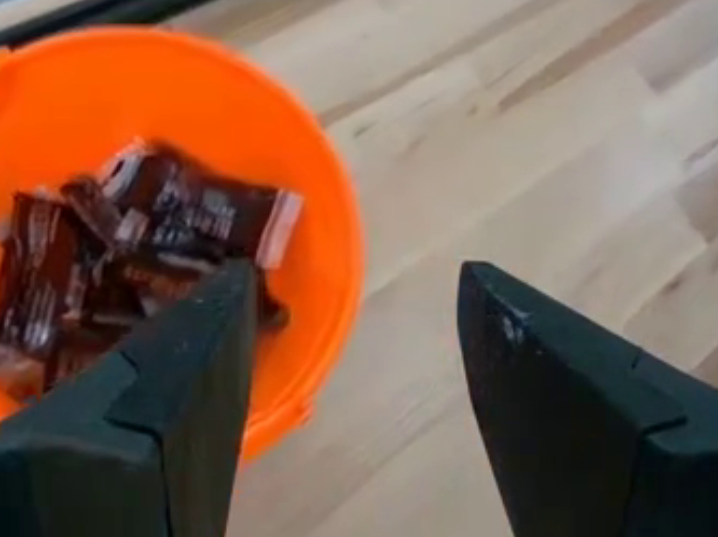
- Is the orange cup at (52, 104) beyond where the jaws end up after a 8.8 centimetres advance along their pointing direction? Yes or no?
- Yes.
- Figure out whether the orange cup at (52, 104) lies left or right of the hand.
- Left.
